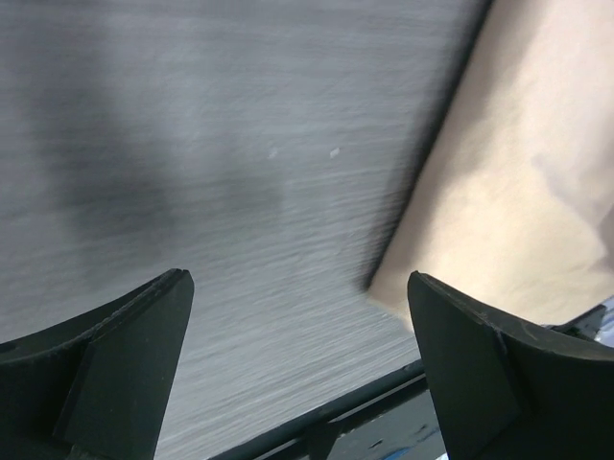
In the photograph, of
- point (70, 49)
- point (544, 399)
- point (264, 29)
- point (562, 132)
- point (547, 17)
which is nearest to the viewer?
point (544, 399)

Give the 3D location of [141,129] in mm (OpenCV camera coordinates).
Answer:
(-62, -38, 140)

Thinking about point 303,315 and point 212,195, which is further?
point 303,315

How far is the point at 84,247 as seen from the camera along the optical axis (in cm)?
14.3

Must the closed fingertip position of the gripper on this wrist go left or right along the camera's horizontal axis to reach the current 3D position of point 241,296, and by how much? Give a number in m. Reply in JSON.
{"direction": "left", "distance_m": 0.030}

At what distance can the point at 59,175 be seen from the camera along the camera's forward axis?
131 millimetres

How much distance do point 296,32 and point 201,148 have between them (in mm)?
63

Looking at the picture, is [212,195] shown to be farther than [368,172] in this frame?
No

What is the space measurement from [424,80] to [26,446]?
0.214 metres

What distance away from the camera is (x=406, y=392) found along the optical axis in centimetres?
32.2

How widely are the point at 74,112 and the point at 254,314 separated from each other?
122 mm

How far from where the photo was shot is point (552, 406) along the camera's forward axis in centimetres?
6.3

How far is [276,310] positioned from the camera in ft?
0.672

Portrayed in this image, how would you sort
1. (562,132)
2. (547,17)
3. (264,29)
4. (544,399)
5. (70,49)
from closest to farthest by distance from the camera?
(544,399) → (70,49) → (264,29) → (547,17) → (562,132)

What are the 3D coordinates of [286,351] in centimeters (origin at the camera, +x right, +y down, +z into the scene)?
(-1.3, 7.0, 21.9)

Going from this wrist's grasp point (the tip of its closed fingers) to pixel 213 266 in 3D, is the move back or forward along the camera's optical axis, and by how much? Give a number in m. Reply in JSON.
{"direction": "forward", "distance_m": 0.026}

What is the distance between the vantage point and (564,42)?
0.679 ft

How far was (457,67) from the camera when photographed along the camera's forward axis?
8.35 inches

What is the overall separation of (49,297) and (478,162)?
20.8 centimetres

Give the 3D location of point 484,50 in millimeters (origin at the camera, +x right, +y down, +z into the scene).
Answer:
(93, -96, 196)

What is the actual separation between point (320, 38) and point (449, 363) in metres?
0.139

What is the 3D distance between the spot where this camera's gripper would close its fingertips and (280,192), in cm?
4.9

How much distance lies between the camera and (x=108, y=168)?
5.45 inches

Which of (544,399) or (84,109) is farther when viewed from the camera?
(84,109)

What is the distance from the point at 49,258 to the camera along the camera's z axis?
0.138 metres

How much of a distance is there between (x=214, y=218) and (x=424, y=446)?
319 millimetres

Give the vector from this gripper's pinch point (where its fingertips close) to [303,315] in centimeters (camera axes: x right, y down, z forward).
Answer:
(0.1, 3.0, 6.8)
